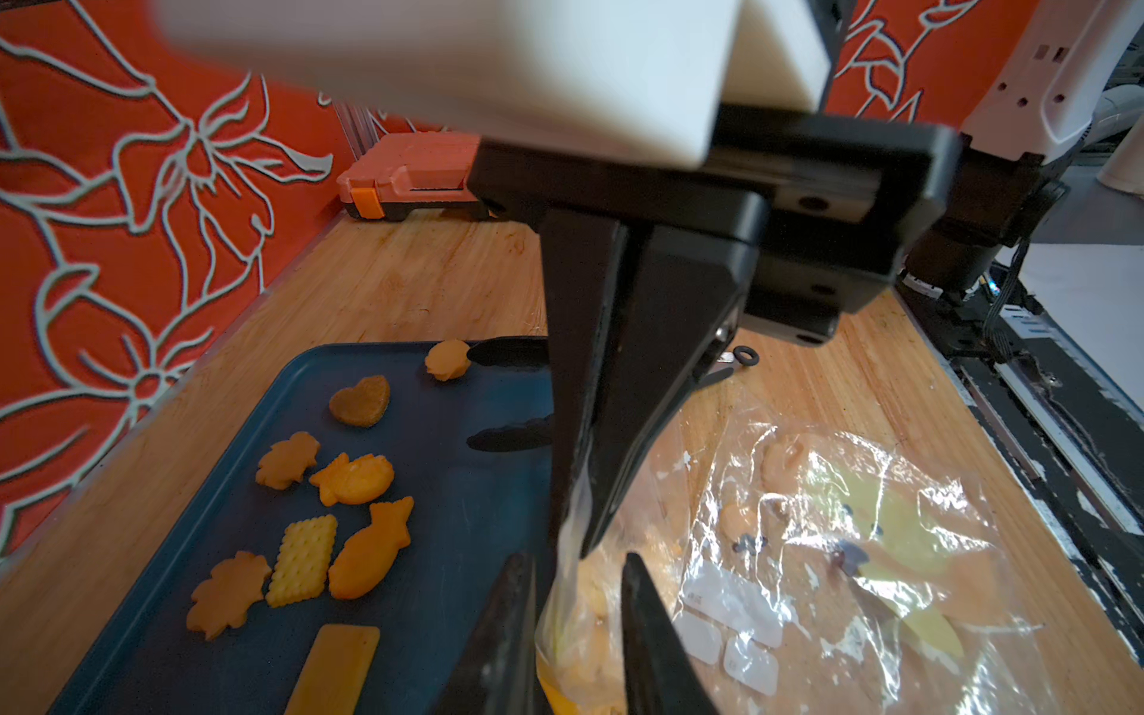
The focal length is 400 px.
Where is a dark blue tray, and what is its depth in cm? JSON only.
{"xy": [149, 668], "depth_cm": 23.1}
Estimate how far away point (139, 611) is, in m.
0.25
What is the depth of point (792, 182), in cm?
9.3
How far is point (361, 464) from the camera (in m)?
0.30
